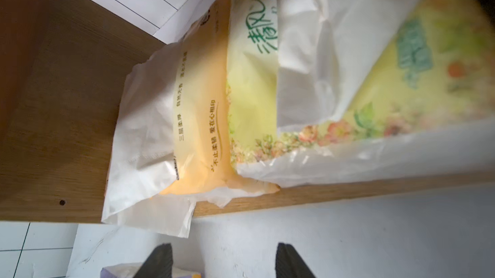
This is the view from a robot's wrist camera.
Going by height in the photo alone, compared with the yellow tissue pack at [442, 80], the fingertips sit lower.
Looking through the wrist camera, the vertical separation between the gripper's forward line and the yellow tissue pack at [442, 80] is 0.072 m up.
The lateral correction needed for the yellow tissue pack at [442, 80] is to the right.
